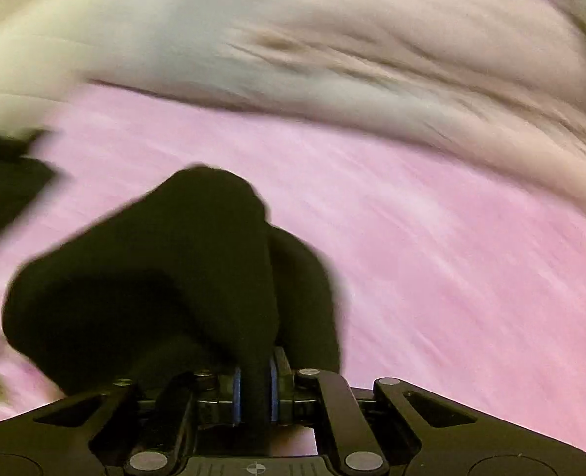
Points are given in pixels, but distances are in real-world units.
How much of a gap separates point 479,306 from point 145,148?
518 millimetres

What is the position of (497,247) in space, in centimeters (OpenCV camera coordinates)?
(26.5, 0.7, 41.8)

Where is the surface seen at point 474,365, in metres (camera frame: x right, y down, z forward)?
(0.195, 0.128, 0.334)

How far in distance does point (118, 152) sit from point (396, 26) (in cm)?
47.2

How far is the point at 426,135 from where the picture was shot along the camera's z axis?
18.99 inches

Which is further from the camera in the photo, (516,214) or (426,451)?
(516,214)

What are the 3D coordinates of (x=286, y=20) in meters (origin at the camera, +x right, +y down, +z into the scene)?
(-0.001, -0.348, 0.507)

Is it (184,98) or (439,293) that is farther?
(184,98)

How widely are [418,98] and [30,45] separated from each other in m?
0.838

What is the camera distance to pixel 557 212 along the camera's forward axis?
1.384ft

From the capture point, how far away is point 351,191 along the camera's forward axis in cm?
48.8

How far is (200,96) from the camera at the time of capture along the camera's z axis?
0.618 metres

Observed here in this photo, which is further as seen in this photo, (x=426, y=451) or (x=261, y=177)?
(x=261, y=177)

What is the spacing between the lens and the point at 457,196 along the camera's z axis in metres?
0.465

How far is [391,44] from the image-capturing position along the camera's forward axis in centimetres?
46.3

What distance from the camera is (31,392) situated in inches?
11.21

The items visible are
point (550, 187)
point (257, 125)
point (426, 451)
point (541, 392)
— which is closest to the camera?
point (426, 451)

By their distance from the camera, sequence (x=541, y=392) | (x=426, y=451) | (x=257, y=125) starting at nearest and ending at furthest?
1. (x=426, y=451)
2. (x=541, y=392)
3. (x=257, y=125)

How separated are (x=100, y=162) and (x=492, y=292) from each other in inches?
23.33

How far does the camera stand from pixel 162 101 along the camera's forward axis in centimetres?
61.3

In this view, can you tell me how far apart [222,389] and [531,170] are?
0.504 m

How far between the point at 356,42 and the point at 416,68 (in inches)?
3.76

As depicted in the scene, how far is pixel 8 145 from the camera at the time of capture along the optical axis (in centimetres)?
47.6
